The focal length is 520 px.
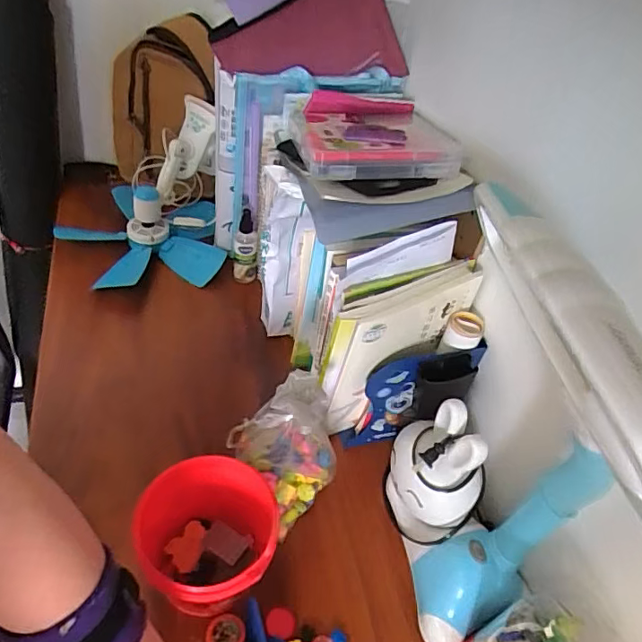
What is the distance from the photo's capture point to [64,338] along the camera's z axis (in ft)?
2.823

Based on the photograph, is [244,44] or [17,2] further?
[17,2]

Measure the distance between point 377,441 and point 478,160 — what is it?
1.297 ft

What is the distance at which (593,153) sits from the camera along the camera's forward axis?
1.202 m

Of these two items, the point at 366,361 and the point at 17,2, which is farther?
the point at 17,2

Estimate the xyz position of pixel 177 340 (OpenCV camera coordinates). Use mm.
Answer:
(-245, 33, 882)

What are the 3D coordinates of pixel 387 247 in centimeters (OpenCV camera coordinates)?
(7.3, -8.0, 56.6)

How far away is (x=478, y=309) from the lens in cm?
64.5

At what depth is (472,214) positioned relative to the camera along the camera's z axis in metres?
0.610

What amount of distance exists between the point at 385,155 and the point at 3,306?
90.5 centimetres

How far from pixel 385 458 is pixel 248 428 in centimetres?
19.6

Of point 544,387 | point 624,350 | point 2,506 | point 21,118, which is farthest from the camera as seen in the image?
point 21,118

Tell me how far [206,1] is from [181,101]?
9.05 inches

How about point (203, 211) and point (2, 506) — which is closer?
point (2, 506)

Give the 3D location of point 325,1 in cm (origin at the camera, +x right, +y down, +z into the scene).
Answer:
(0.5, -39.1, 63.3)

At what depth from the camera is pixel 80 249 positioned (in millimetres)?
929

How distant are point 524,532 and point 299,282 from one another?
0.460 meters

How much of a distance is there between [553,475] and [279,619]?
0.329 m

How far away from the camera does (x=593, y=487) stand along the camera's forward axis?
42.5cm

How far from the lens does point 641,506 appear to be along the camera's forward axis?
0.844 ft

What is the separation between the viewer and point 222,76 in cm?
75.3

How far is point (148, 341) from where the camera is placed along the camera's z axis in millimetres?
879

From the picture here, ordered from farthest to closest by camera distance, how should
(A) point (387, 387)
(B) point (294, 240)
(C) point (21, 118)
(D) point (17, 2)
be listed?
(C) point (21, 118)
(D) point (17, 2)
(B) point (294, 240)
(A) point (387, 387)
